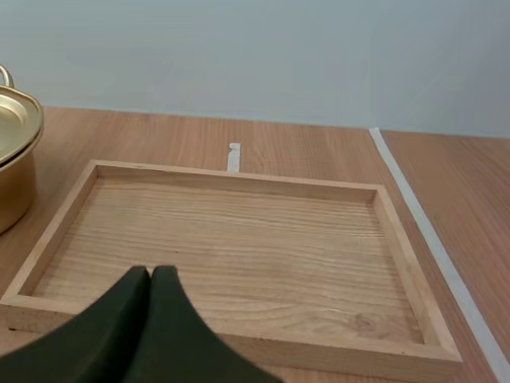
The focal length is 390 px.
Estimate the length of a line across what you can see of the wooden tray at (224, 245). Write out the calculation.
Real span ≈ 25.8 cm
Edges: (38, 241), (429, 288)
Span in pixels = √((429 − 38)² + (288 − 241)²) = 394 px
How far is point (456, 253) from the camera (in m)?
0.30
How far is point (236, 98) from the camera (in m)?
0.46
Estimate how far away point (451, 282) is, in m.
0.28
